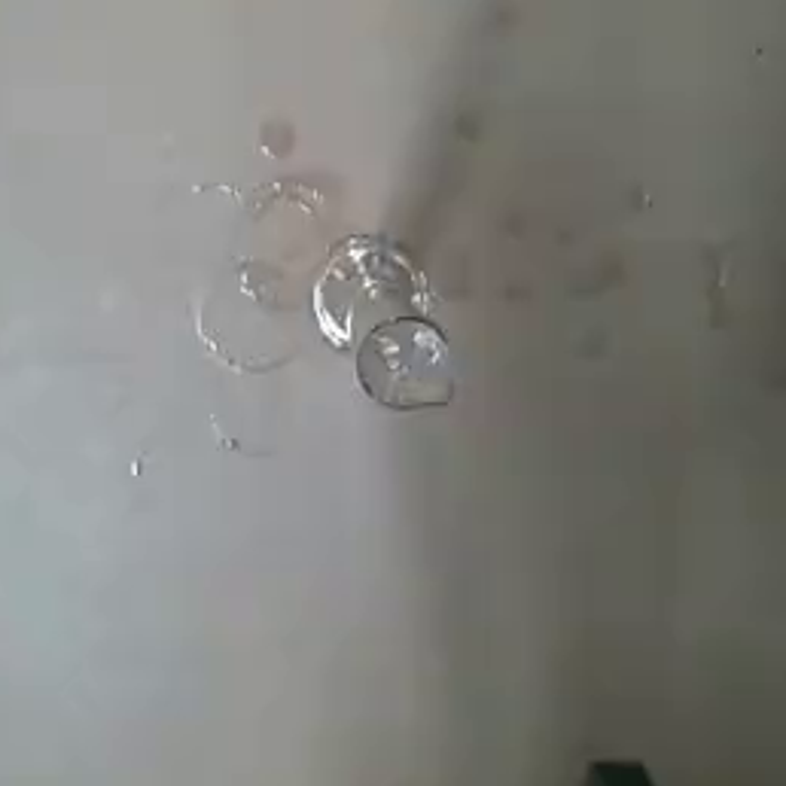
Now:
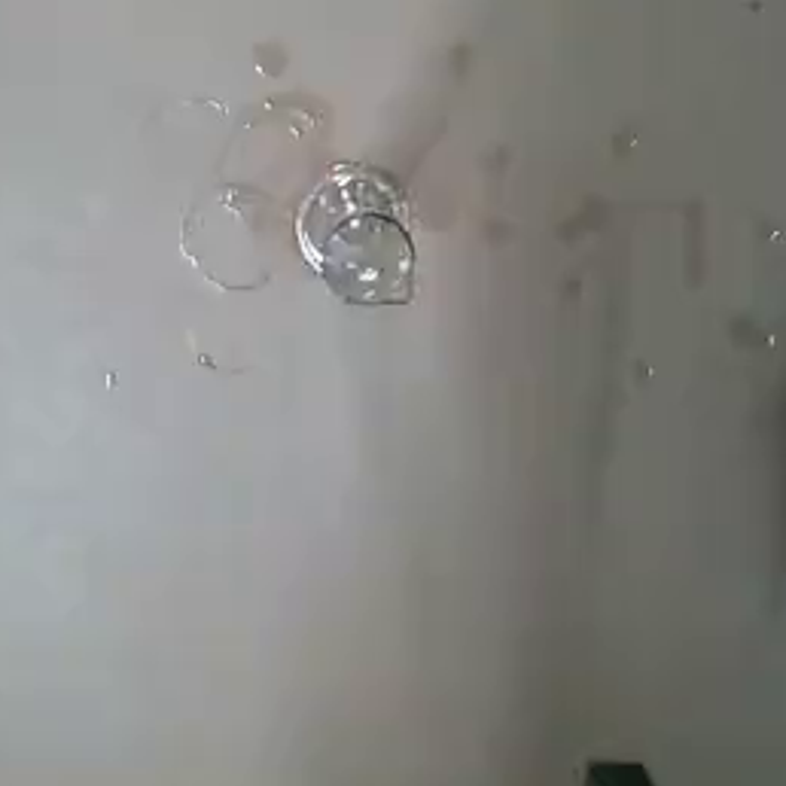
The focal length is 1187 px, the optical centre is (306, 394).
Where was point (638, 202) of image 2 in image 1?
[656, 254]
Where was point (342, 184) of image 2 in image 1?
[358, 258]
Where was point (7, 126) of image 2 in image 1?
[17, 222]
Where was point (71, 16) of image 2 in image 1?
[74, 108]
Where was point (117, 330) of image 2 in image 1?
[139, 418]
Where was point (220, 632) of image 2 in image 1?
[263, 714]
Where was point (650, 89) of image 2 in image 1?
[660, 141]
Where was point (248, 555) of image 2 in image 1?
[286, 636]
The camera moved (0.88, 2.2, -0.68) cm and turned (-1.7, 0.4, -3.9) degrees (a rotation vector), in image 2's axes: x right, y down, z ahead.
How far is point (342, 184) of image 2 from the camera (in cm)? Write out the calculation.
Match in image 1: (358, 258)
Lens distortion: small
Corrected for the turn = (358, 258) rotated by (1.7, -0.4, 3.9) degrees = (360, 226)
Parallax in y = 226 − 184 = 42 px
Pixels from centre = 226 − 394 = -168 px
Depth = (focal length × move down − pixels from centre × move ahead) / parallax = (1187 × 2.2 − (-168) × (-0.68)) / 42 = (2611.4 − 114.24) / 42 = 2497.16 / 42 = 59.5 cm
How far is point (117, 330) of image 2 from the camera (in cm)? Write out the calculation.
Match in image 1: (139, 418)
Lens distortion: small
Corrected for the turn = (139, 418) rotated by (1.7, -0.4, 3.9) degrees = (131, 371)
Parallax in y = 371 − 330 = 41 px
Pixels from centre = 371 − 394 = -23 px
Depth = (focal length × move down − pixels from centre × move ahead) / parallax = (1187 × 2.2 − (-23) × (-0.68)) / 41 = (2611.4 − 15.64) / 41 = 2595.76 / 41 = 63.3 cm
